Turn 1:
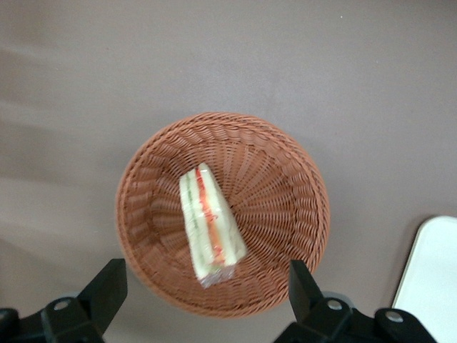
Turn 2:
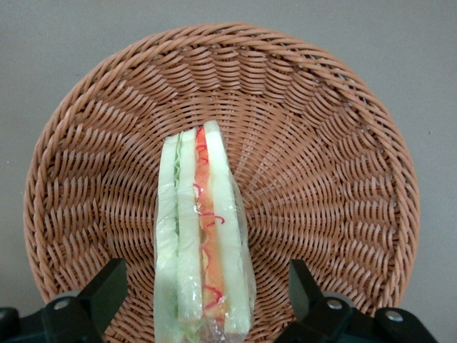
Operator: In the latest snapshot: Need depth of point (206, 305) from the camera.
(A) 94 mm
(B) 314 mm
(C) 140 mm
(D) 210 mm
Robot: (C) 140 mm
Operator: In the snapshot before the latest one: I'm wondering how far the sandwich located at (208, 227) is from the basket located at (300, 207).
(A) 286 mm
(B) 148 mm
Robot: (B) 148 mm
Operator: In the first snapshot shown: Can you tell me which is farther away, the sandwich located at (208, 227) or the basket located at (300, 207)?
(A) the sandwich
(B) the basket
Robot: (B) the basket
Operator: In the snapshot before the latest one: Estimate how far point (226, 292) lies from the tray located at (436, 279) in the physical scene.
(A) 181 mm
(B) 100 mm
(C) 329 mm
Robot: (C) 329 mm
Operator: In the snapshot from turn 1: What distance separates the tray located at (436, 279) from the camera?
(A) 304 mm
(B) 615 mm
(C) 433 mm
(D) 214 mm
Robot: (C) 433 mm
